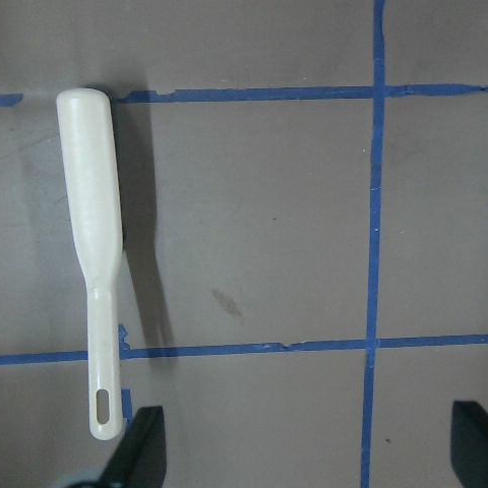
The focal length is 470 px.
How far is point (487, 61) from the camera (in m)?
0.41
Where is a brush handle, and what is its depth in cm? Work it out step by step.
Location: (82, 107)
Edges: (81, 89), (117, 433)
Span in the image = sqrt((117 - 81)^2 + (433 - 89)^2) = 346 px
True span: about 26.5 cm
Depth = focal length * true span / span in the image = 470 * 26.5 / 346 = 36.0 cm
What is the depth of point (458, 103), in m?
0.41
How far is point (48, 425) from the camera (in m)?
0.47
